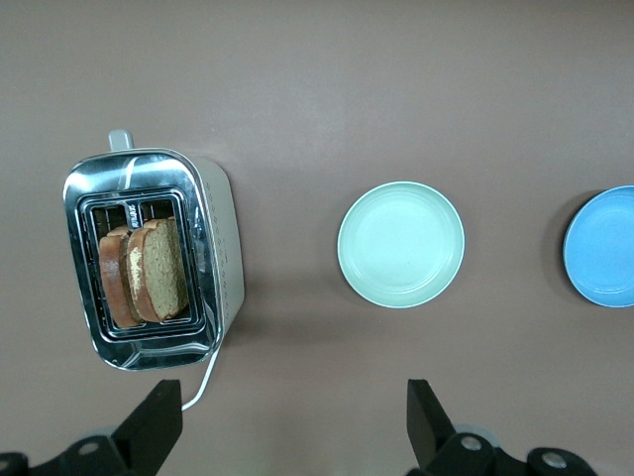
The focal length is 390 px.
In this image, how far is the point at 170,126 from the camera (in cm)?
57.4

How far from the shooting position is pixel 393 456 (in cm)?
67.4

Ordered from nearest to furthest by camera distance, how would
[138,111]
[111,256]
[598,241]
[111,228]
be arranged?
[111,256] < [111,228] < [138,111] < [598,241]

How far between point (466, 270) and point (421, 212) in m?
0.124

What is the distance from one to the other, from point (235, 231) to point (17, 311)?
0.379 m

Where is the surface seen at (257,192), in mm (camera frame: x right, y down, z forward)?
(-97, -76, 595)

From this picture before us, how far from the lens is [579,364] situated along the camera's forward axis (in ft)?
2.170

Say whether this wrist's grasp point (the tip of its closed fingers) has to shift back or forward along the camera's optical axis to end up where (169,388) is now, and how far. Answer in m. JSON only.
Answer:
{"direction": "back", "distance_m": 0.023}

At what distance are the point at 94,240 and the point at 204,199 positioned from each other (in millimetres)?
127

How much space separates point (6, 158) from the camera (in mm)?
570

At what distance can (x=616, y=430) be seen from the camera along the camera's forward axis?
0.684m

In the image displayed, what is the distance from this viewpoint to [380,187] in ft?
1.889

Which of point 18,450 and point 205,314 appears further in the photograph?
point 18,450

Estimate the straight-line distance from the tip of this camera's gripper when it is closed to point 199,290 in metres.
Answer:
0.292

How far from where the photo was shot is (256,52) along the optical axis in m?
0.563

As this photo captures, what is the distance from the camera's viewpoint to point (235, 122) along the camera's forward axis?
577mm

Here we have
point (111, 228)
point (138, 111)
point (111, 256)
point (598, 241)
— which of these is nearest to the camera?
point (111, 256)

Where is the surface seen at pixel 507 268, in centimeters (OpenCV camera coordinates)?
(30.9, 4.3, 63.0)

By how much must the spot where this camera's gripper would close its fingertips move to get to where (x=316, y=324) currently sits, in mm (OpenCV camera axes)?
(4, 73, 466)

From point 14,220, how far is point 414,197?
618 millimetres

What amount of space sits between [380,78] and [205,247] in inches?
14.42

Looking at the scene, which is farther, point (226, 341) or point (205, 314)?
point (226, 341)

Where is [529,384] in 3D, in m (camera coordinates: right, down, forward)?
(0.365, 0.247, 0.664)

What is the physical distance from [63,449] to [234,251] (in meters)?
0.470

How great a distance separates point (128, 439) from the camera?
0.371 feet

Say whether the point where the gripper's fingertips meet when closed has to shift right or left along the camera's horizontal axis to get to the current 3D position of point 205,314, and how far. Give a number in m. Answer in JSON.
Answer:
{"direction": "left", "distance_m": 0.120}

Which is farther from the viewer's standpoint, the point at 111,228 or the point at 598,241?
the point at 598,241
